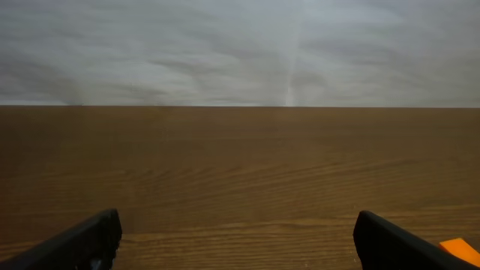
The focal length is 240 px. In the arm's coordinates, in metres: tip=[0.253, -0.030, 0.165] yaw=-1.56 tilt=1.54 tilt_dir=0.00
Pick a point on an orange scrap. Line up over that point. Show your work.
Orange scrap: at (458, 248)
Where the gripper would land: below the image
Error right in the image ≈ 0.283 m
Error up in the image ≈ 0.146 m
Image right, in the arm's axes = (cos(yaw), sin(yaw)) = (cos(-1.56), sin(-1.56)) = (0.011, -1.000)
Image up, in the arm's axes = (-sin(yaw), cos(yaw)) = (1.000, 0.011)
Move = error right * image right + error up * image up = 0.283 * (0.011, -1.000) + 0.146 * (1.000, 0.011) = (0.149, -0.281) m
Goal = tip + move = (0.253, -0.030) + (0.149, -0.281) = (0.402, -0.311) m
Distance to move = sqrt(0.149^2 + (-0.281)^2) = 0.318 m
Lined up before moving (within 0.02 m)? 0.318 >= 0.02, so no
